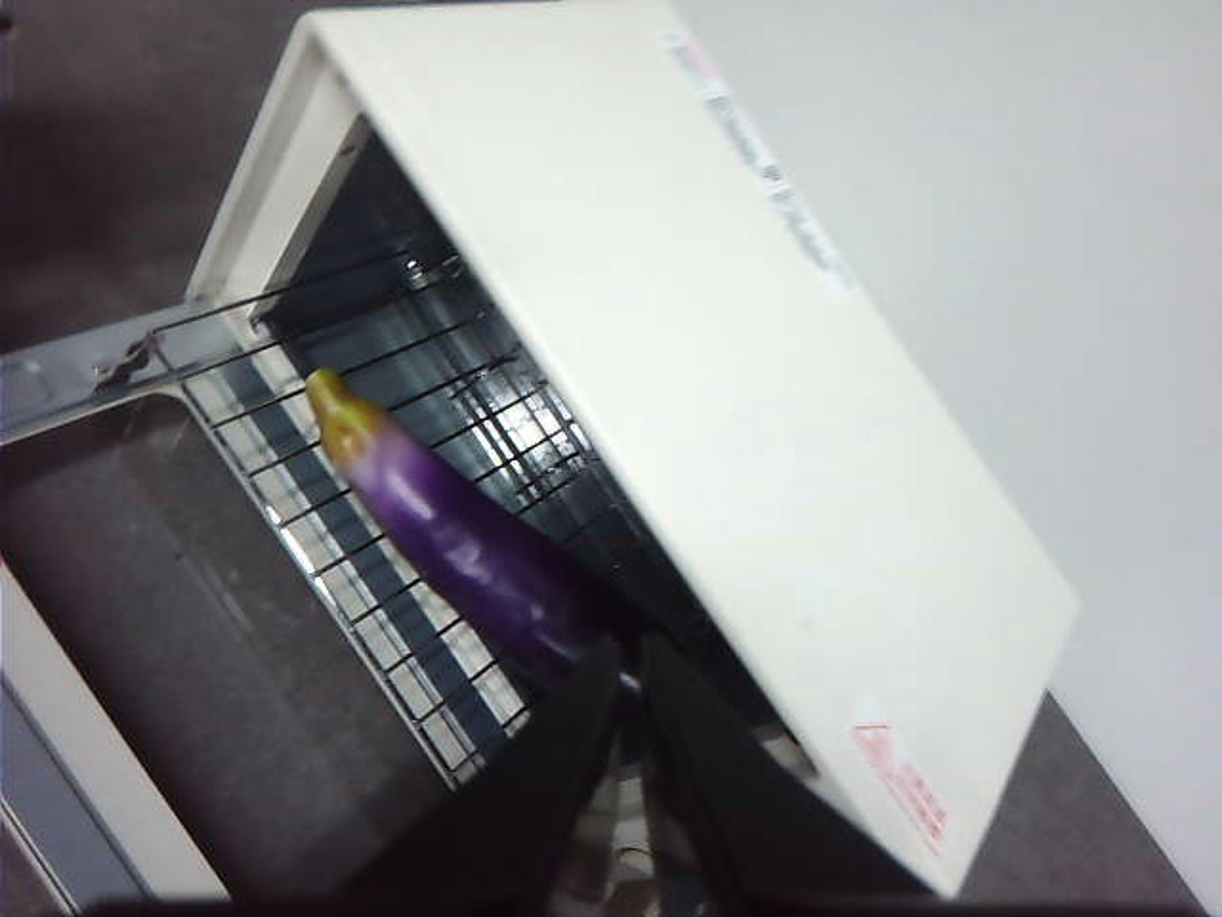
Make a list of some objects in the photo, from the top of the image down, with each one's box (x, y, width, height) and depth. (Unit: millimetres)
white toaster oven: [4, 0, 1071, 896], 293 mm
black wire rack: [147, 254, 538, 531], 470 mm
purple eggplant: [306, 369, 315, 317], 313 mm

